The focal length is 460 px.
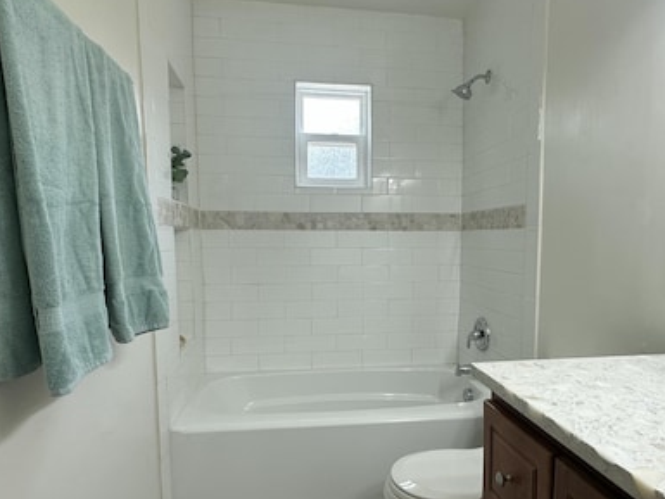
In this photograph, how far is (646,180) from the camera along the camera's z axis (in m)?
1.29

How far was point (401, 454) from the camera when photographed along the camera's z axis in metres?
1.99

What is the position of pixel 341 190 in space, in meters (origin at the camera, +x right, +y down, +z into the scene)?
(0.07, -0.34, 2.83)

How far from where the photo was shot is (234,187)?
2774 mm

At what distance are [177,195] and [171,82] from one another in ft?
1.78

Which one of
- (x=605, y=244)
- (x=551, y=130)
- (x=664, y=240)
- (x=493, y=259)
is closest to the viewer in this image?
(x=664, y=240)

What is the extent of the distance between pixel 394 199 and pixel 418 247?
0.34m

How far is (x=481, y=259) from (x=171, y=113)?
5.92 ft

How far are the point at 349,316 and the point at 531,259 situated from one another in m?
1.25

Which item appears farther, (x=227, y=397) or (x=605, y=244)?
(x=227, y=397)

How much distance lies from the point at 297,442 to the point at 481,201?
1.60 meters

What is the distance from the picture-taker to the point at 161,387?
184 centimetres

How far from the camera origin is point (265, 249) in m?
2.79

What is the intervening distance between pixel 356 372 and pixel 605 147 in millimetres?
1874

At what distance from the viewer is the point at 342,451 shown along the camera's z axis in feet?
6.49

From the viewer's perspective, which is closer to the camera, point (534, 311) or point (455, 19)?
point (534, 311)

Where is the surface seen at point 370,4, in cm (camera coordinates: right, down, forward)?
(23, -137, 269)

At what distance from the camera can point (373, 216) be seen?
2.84 meters

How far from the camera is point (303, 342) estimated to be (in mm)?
2829

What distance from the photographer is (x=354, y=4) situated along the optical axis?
107 inches

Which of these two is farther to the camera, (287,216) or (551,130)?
(287,216)

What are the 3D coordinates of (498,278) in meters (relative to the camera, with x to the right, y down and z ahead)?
(0.86, 0.16, 2.30)

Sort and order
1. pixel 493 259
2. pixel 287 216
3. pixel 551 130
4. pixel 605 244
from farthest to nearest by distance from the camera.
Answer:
pixel 287 216 → pixel 493 259 → pixel 551 130 → pixel 605 244
